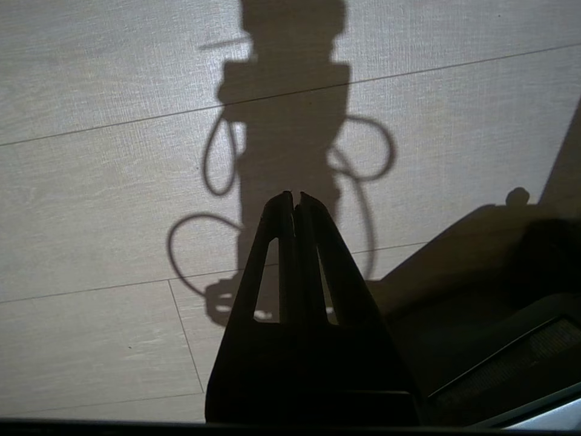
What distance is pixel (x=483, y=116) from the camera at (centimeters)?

43.7 cm

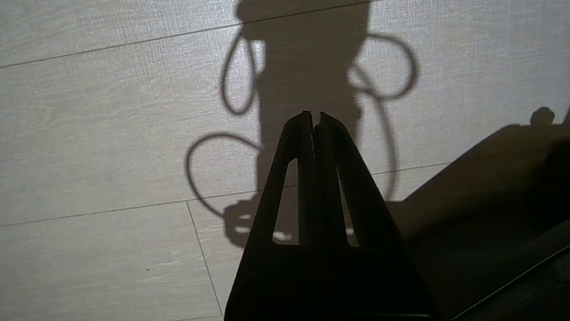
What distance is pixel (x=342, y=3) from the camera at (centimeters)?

40.0 cm

